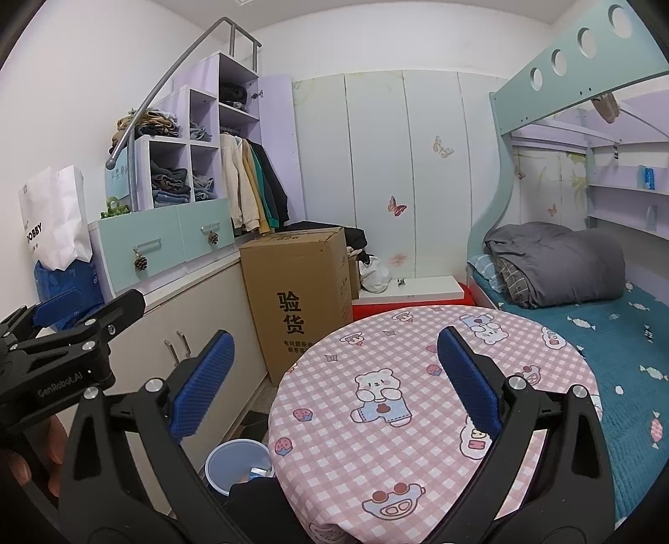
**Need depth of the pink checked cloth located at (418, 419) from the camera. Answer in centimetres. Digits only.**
29.6

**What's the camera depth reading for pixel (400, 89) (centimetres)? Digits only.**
143.3

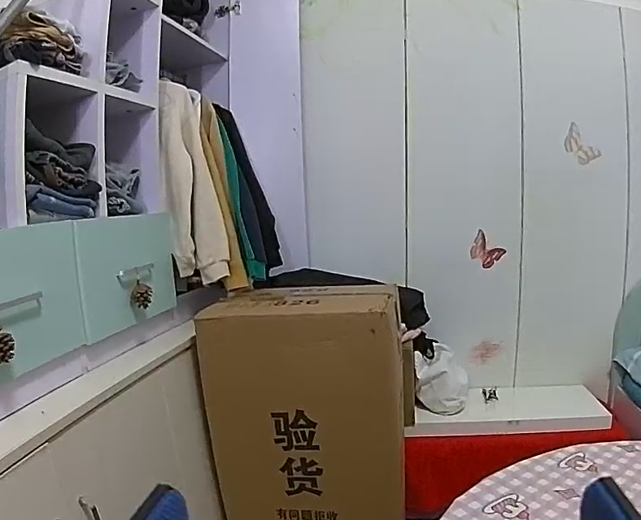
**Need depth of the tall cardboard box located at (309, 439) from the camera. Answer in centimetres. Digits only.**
107.2

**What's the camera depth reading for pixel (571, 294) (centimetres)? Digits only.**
161.1

